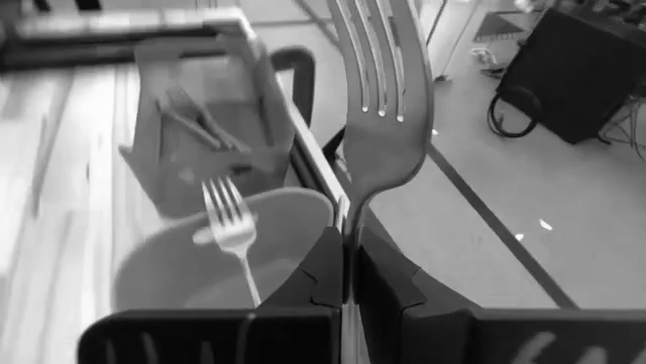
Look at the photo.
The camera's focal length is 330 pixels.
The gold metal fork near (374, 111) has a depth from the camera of 8.7 cm.
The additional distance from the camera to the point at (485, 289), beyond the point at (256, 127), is 78.0 cm.
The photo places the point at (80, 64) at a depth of 44.6 cm.
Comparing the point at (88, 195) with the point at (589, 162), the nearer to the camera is the point at (88, 195).
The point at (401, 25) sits 7.3 cm from the camera.
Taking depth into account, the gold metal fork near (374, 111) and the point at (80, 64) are 51.9 cm apart.
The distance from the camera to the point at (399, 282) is 6.8 cm.
